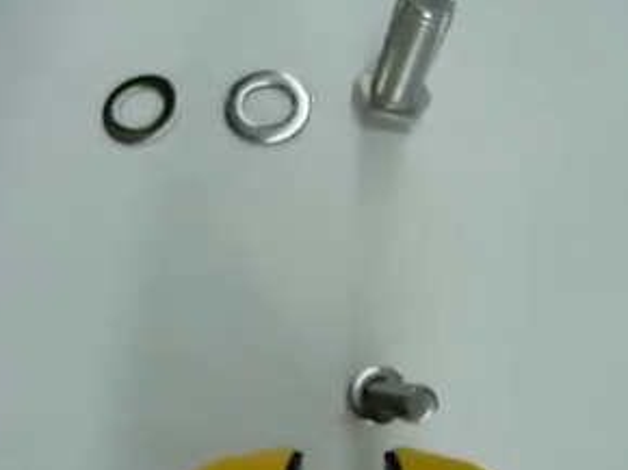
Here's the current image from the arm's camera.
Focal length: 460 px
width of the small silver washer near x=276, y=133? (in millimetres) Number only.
35
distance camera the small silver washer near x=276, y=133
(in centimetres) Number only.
18.1
